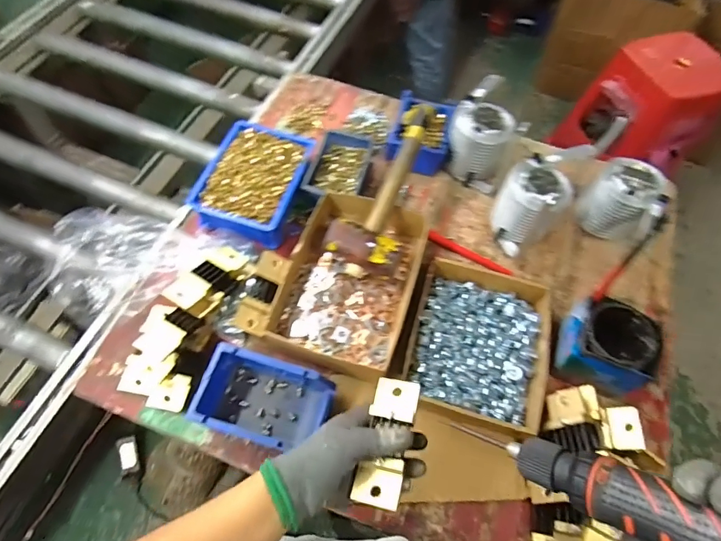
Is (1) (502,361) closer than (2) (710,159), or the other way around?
(1) (502,361)

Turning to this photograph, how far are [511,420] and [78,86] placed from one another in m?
1.771

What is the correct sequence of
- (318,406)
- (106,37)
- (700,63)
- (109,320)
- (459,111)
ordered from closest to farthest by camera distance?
(318,406) < (109,320) < (459,111) < (700,63) < (106,37)

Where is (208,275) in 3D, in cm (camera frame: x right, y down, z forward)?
(-21.5, 0.6, 60.4)

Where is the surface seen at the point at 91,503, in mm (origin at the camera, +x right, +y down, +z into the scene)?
(-741, 640, 1173)

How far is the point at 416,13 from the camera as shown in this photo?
130.8 cm

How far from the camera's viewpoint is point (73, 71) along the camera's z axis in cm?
149.4

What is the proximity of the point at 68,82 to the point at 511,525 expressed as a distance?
6.004ft

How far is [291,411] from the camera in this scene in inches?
22.69

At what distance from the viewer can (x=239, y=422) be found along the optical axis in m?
0.571

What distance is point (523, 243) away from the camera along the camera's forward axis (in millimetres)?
669

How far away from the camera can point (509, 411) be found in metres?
0.577

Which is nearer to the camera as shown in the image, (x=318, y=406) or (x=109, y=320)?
(x=318, y=406)

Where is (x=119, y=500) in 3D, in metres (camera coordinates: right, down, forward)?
(-0.699, 0.665, 1.234)

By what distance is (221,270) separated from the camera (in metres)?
0.609

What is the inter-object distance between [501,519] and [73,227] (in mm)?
686

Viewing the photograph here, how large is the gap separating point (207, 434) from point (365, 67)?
166.9 centimetres

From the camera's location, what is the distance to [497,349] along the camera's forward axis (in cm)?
62.8

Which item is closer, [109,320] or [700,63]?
[109,320]

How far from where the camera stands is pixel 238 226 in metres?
0.662

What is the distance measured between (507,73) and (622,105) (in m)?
1.030

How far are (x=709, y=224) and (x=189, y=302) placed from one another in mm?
2033

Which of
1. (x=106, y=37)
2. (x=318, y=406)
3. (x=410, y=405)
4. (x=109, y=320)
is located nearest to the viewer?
(x=410, y=405)
